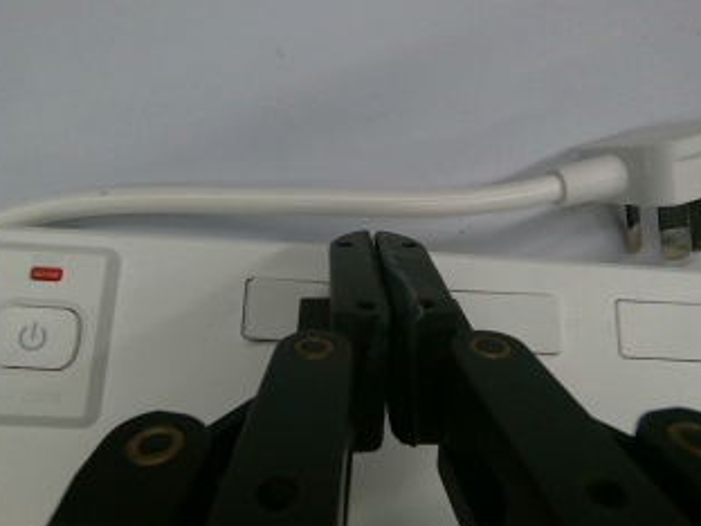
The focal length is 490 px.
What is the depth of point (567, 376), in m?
0.115
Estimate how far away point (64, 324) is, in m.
0.105
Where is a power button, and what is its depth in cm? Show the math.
Position in the image: (32, 331)
Endpoints: (32, 367), (36, 306)
Apparent size = √((36 - 32)² + (367 - 306)²) = 61 px
True size ≈ 1.3 cm
Distance from the camera = focal length × true size / apparent size = 490 × 1.3 / 61 = 10.4 cm
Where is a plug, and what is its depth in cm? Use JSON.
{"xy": [695, 158], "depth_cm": 11.9}
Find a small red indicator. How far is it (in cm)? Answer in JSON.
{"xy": [50, 275], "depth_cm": 10.8}
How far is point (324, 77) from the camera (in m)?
0.156
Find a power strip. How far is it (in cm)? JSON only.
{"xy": [149, 315], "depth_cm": 11.0}
